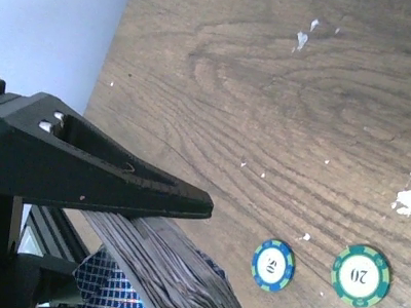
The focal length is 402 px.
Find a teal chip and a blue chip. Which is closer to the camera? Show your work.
Teal chip: pixel (359, 274), depth: about 26.1 cm
Blue chip: pixel (273, 264), depth: about 31.2 cm
Compare the depths: 26.1 < 31.2
Answer: teal chip
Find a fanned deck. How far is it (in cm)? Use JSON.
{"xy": [193, 289], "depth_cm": 10.5}
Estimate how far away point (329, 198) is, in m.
0.29
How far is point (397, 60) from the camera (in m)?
0.27
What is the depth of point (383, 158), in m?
0.26
